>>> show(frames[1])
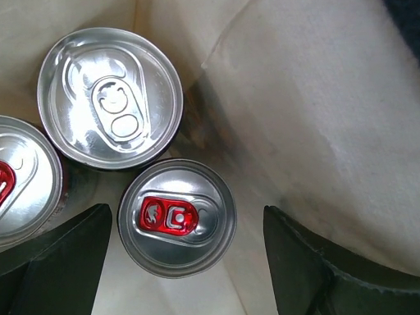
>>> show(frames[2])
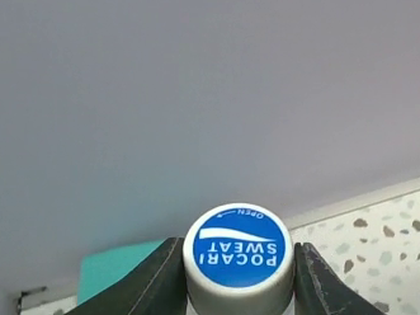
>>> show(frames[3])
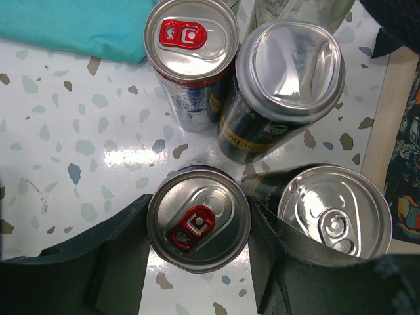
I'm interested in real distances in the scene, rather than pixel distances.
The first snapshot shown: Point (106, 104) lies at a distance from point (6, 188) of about 5.1 centimeters.
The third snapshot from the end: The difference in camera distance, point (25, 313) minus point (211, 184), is -5.9 centimeters.
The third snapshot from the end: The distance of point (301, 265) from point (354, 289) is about 3.1 centimeters.
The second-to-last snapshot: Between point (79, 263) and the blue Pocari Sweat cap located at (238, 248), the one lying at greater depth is point (79, 263).
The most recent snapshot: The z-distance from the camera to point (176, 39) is 13.5 centimeters.
